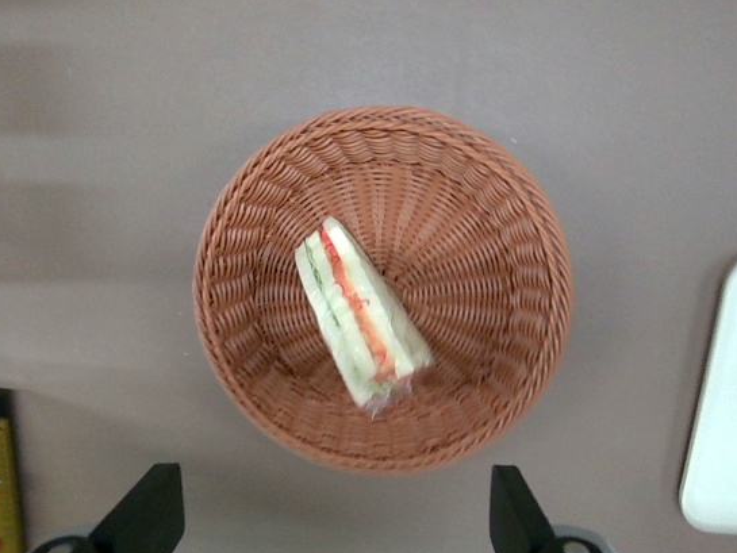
Along the camera's viewing axis, the rough woven wicker basket at (484, 215) is 17 in out.
Side to side, the width of the rough woven wicker basket at (484, 215) is about 11 in.
